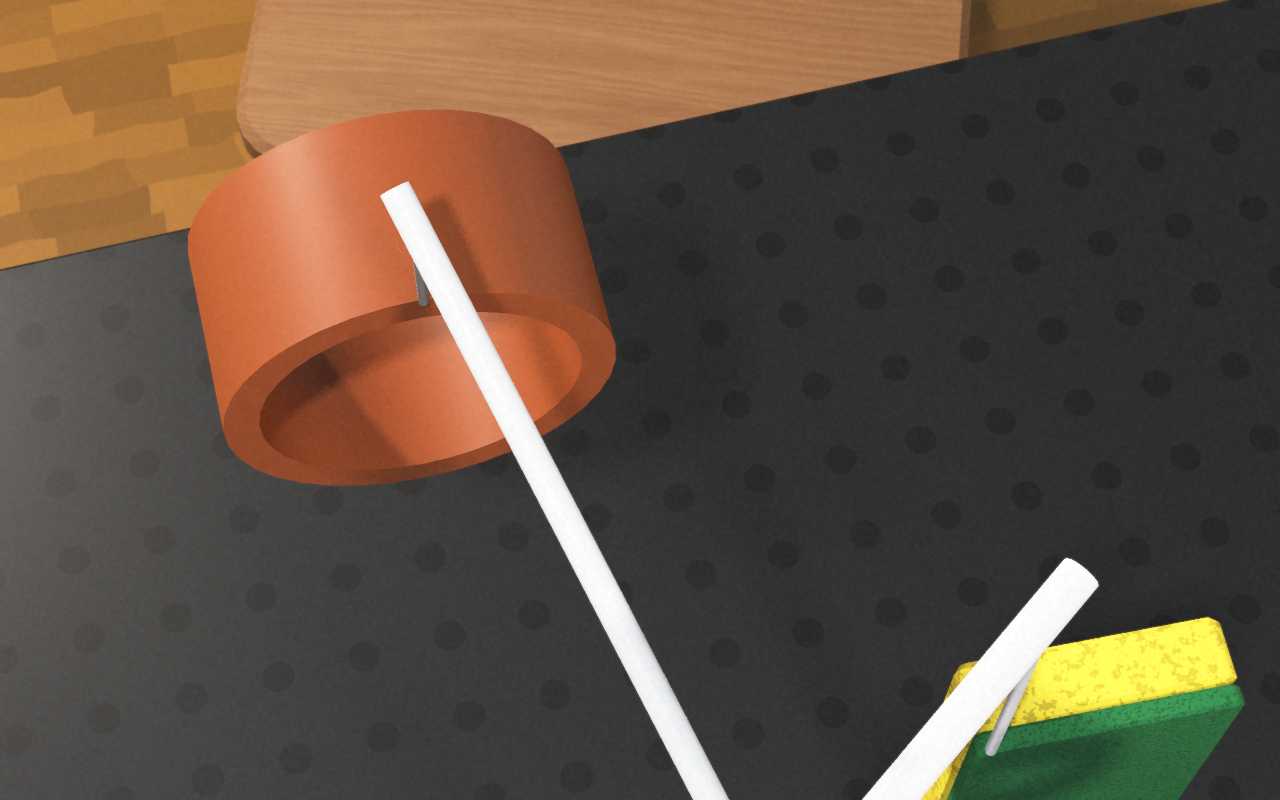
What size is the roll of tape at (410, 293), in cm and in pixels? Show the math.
Real span ≈ 9.0 cm
Endpoints: (205, 337), (590, 255)
Apparent span = sqrt((590 - 205)^2 + (337 - 255)^2) = 394 px
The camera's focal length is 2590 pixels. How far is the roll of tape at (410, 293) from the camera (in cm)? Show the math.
Distance = focal length * real span / apparent span = 2590 * 9.0 / 394 = 59.2 cm
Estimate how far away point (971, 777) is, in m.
0.671
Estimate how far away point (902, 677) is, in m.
0.923
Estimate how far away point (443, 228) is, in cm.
56.8
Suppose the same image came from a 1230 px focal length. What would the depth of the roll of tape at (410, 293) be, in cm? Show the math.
Distance = focal length * real span / apparent span = 1230 * 9.0 / 394 = 28.1 cm
